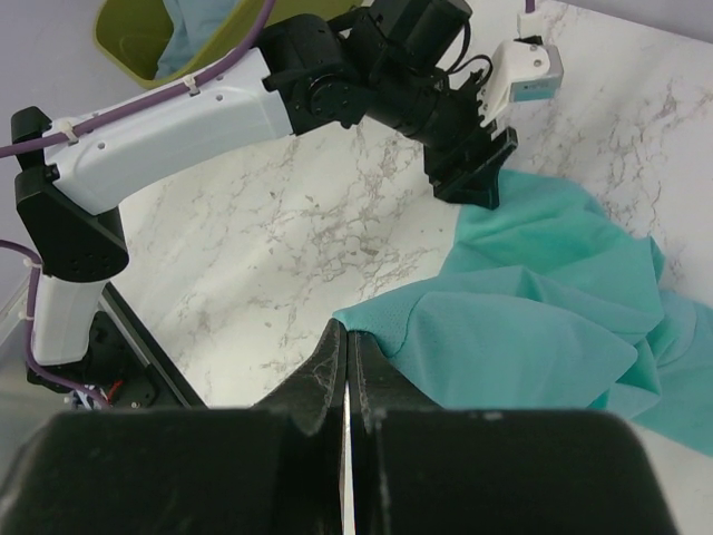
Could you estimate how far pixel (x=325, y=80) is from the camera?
Looks like 328 millimeters.
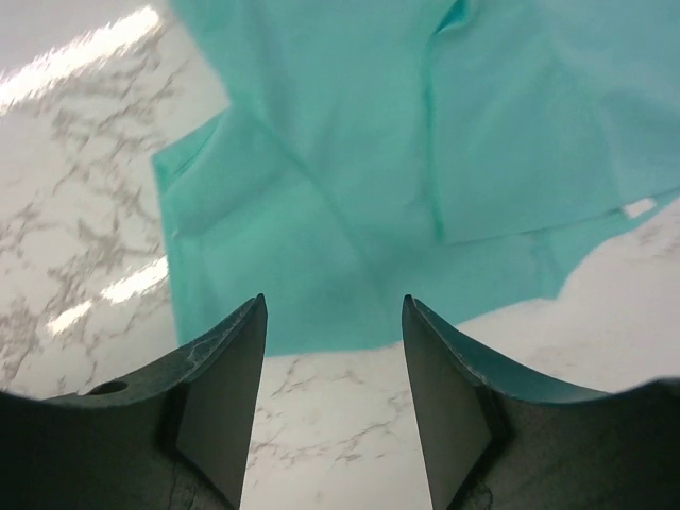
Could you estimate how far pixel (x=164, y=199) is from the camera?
Looks like 244 millimeters.
